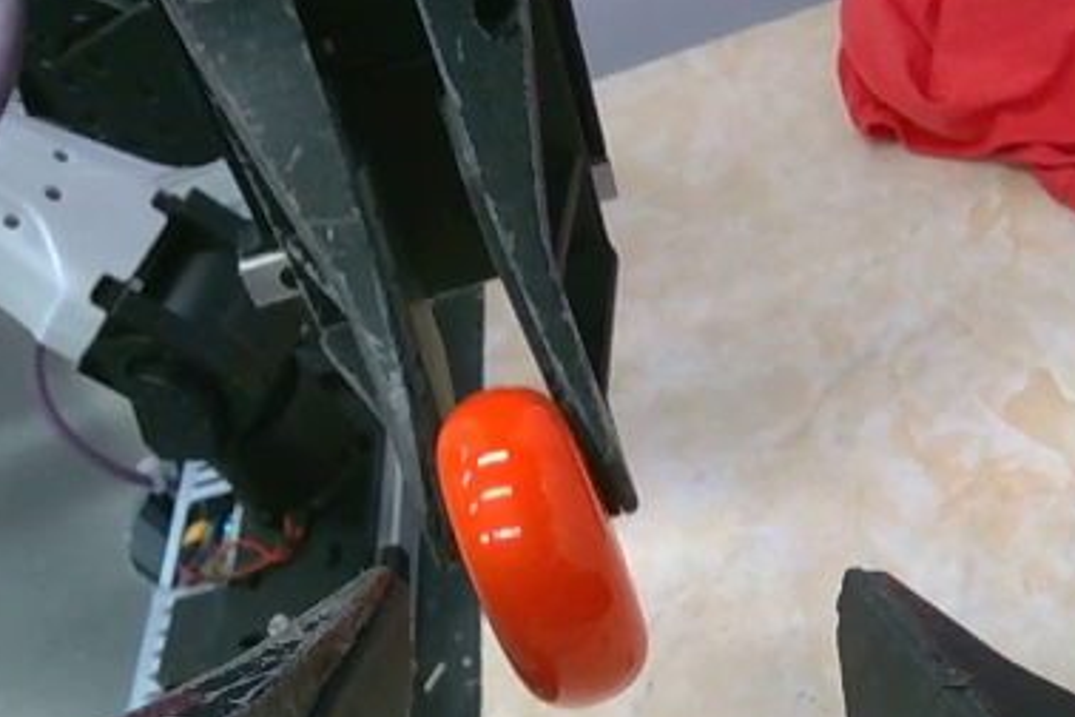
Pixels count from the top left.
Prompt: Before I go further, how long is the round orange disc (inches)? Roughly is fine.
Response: 2 in

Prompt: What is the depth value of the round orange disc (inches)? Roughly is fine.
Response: 6 in

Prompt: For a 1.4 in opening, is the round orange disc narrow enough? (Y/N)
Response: Y

